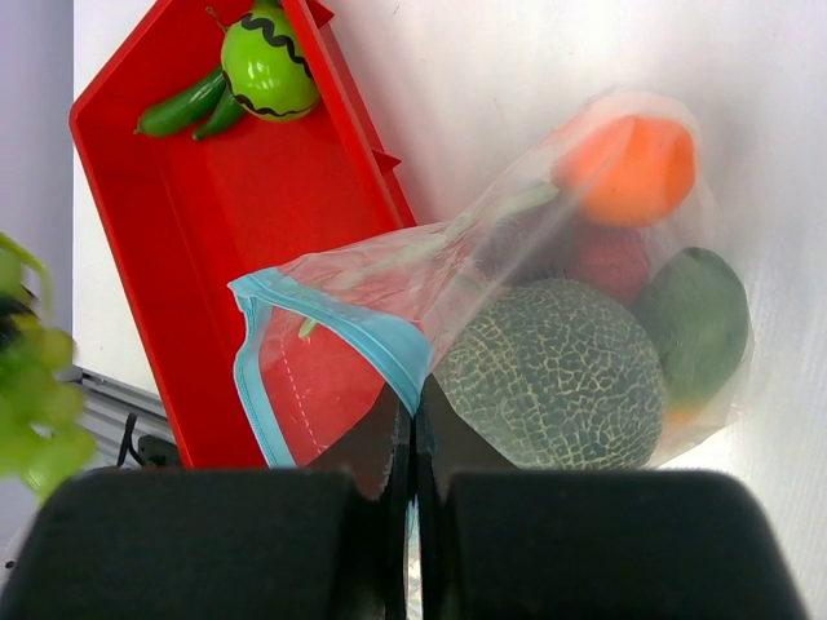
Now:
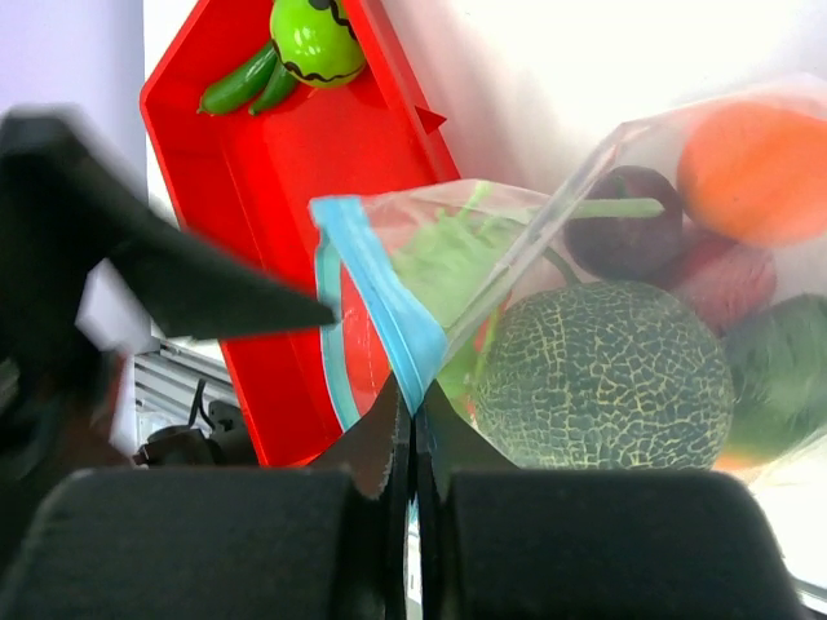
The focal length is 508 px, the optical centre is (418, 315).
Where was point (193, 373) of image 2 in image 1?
[119, 405]
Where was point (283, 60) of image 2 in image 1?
[234, 91]
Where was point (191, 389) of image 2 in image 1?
[119, 423]
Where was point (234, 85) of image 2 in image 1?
[177, 109]
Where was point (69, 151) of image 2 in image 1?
moved
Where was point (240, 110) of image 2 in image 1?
[182, 133]
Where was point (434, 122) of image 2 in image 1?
[389, 163]
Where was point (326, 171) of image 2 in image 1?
[274, 202]
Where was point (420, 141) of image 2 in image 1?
[378, 186]
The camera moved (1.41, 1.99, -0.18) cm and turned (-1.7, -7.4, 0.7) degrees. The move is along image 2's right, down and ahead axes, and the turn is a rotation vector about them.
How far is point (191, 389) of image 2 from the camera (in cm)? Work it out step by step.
Match in image 1: (119, 423)
Lens distortion: small
With the camera's turn undone = (119, 423) rotated by (1.7, 7.4, -0.7) degrees = (204, 404)
Disparity in y = 404 - 389 = 15 px
Pixels from centre = 404 - 315 = 89 px
Depth = (focal length * move down - pixels from centre * move ahead) / disparity = (508 * 1.99 - 89 * (-0.18)) / 15 = (1010.92 - (-16.02)) / 15 = 1026.94 / 15 = 68.5 cm
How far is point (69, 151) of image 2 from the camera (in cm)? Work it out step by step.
Match in image 1: it moved, so can't triangulate
Depth by eye: about 14.4 cm
